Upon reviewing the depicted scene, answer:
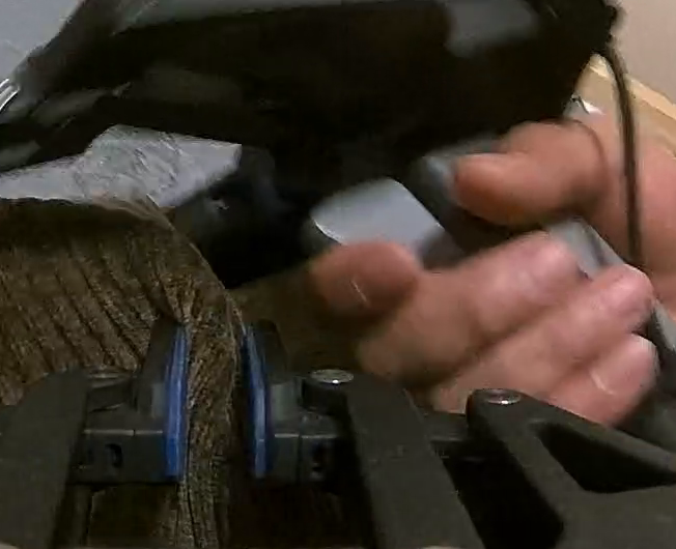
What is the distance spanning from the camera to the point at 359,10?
0.171 metres

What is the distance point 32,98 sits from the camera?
0.159m

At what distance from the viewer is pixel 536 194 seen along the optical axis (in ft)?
0.650

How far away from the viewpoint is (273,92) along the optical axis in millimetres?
187

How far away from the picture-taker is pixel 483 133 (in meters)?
0.227

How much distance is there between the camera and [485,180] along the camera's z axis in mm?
195

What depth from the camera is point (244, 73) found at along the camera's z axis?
17.7cm
